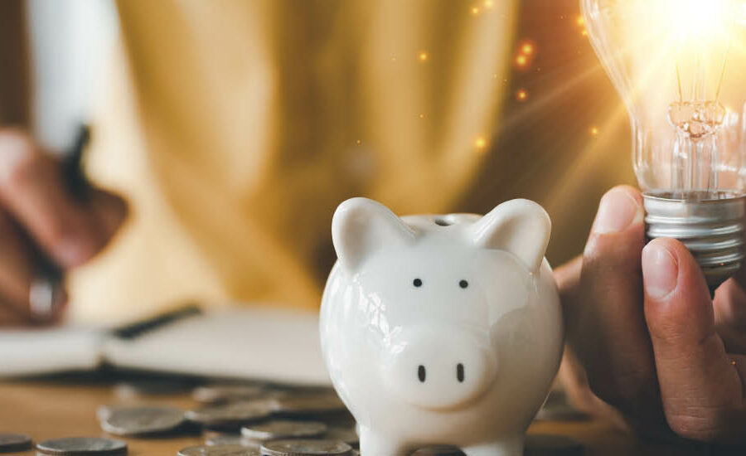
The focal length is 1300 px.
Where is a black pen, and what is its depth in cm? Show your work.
Location: (46, 264)
Edge pixels: (36, 318), (84, 124)
Apparent span = sqrt((84 - 36)**2 + (318 - 124)**2) = 200 px
True span ~ 9.2 cm
Distance = focal length * true span / apparent span = 1300 * 9.2 / 200 = 59.8 cm
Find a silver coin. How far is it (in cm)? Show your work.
Location: (231, 412)
Edge pixels: (186, 418), (272, 408)
Apparent span = sqrt((272 - 186)**2 + (418 - 408)**2) = 87 px
True span ~ 2.5 cm
Distance = focal length * true span / apparent span = 1300 * 2.5 / 87 = 37.4 cm
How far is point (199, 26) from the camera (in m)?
0.624
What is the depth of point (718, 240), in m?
0.303
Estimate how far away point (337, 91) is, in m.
0.591
